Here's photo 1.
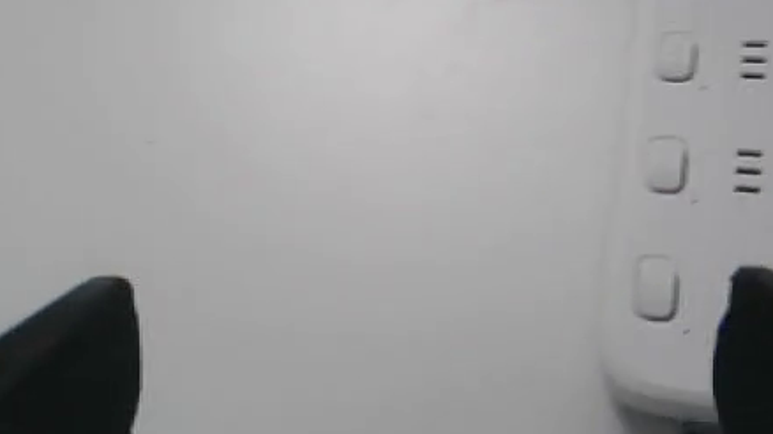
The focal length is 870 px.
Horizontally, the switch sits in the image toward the right.
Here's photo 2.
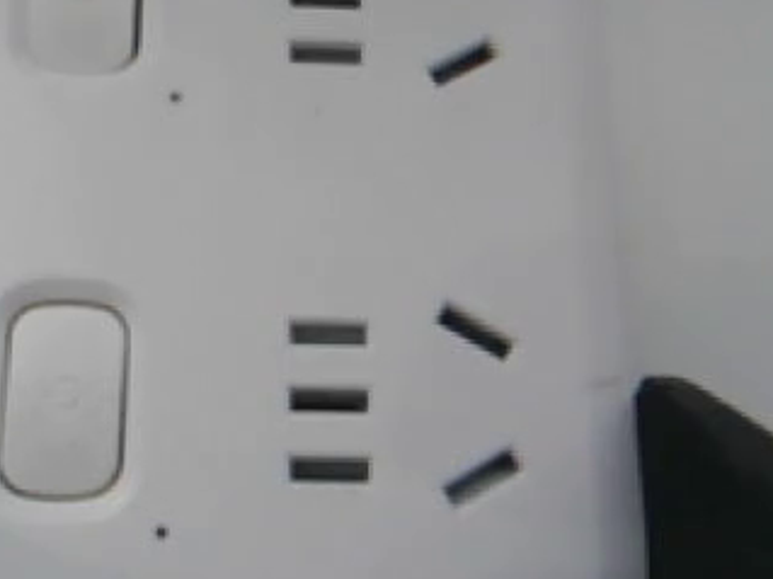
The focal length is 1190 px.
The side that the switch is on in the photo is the left.
